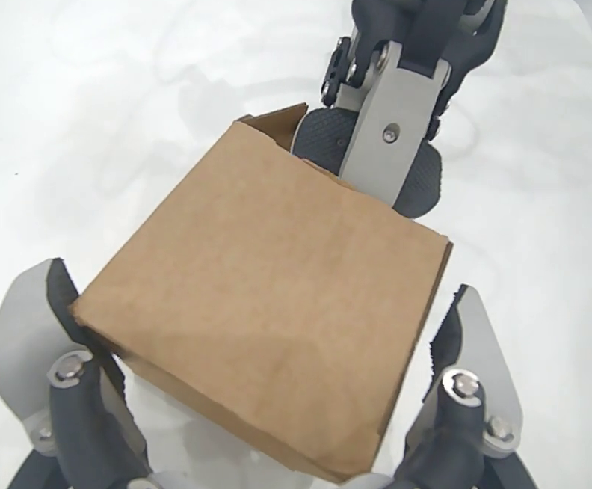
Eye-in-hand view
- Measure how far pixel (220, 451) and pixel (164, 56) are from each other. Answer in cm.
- ~25.1 centimetres
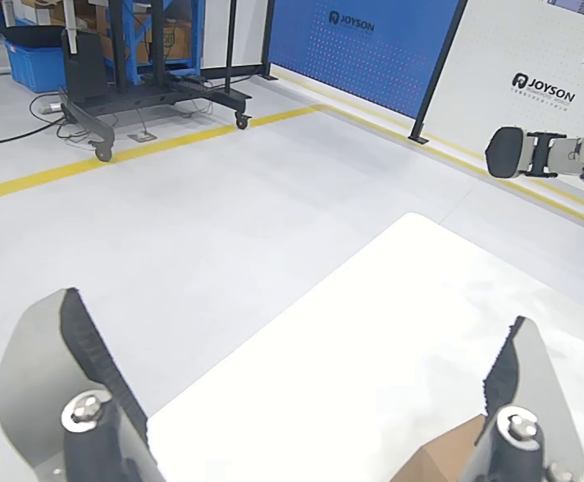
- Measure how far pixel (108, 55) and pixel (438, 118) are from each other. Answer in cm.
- ~228.7 centimetres
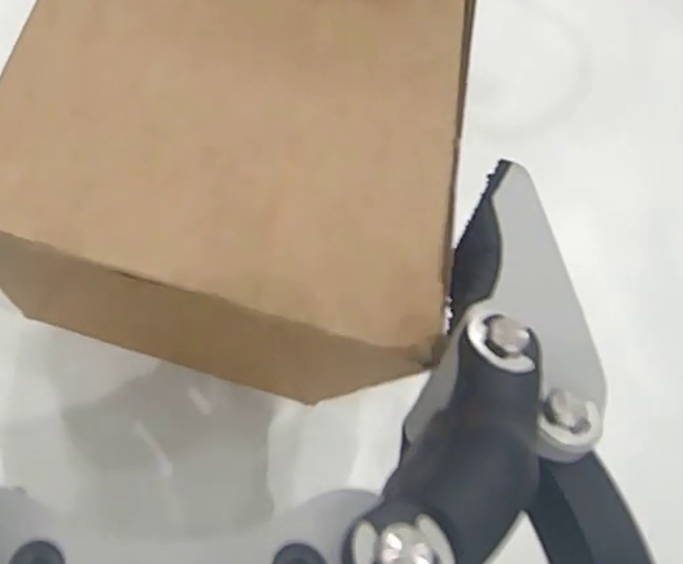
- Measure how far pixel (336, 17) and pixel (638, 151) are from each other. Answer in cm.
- ~15.5 centimetres
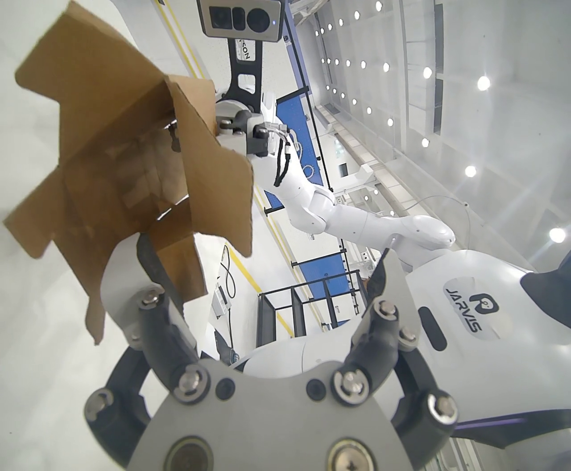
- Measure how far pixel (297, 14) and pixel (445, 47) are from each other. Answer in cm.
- ~334.4 centimetres
